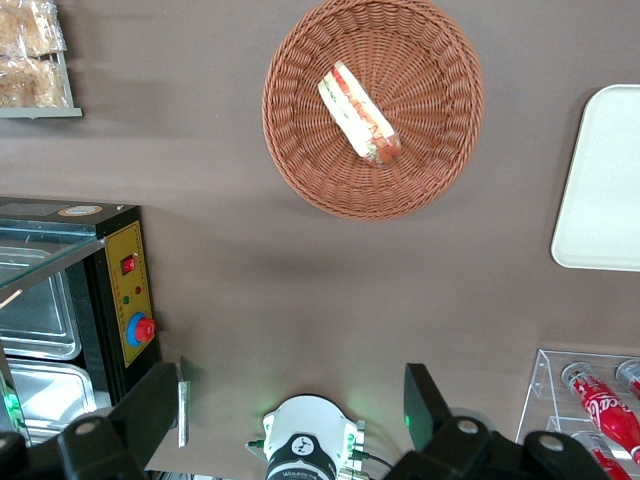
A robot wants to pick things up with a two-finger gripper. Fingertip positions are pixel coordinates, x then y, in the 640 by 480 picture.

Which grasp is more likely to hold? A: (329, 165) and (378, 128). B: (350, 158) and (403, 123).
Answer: B

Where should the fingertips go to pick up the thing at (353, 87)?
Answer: [[338, 143], [390, 105]]

